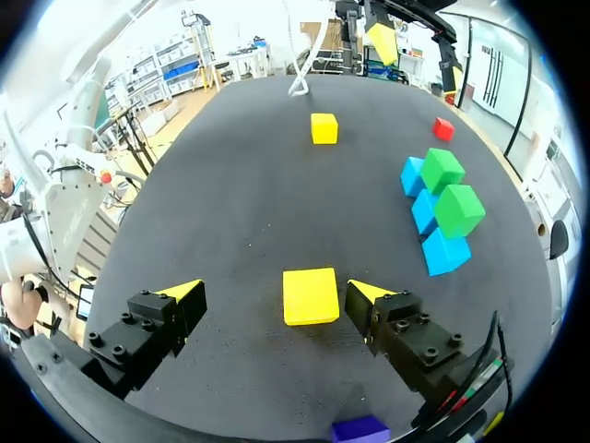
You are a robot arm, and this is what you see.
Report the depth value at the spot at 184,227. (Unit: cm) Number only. 17.2
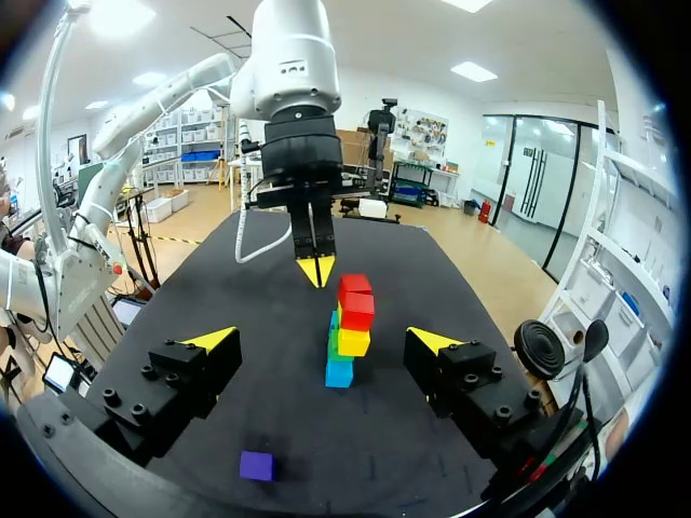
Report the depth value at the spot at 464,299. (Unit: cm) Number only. 43.2
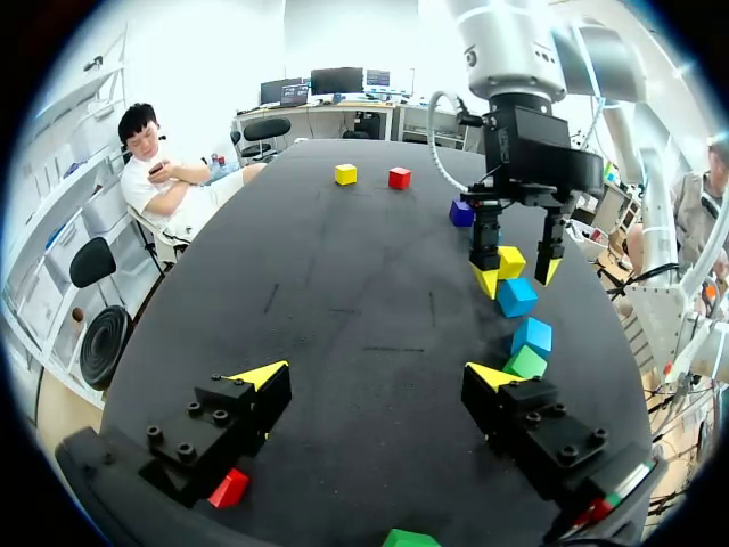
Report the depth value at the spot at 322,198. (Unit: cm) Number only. 37.6
